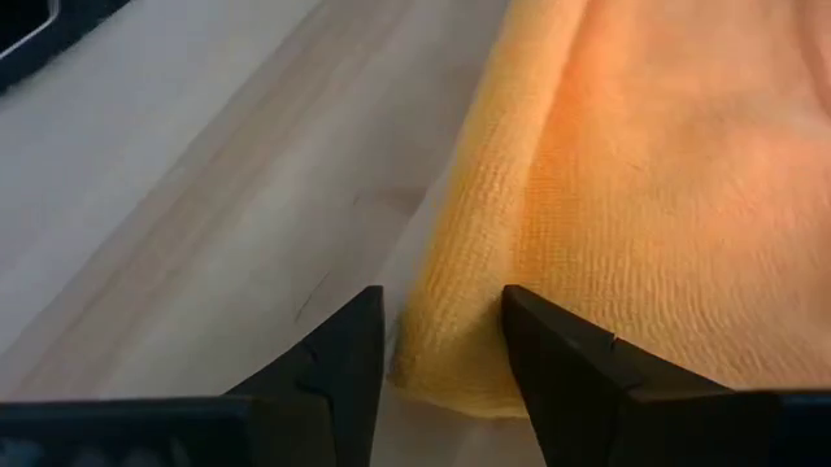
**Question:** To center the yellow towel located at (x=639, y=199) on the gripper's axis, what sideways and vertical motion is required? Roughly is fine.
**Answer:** Right 6 cm / up 2 cm.

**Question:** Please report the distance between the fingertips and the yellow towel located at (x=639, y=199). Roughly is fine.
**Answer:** Around 7 cm.

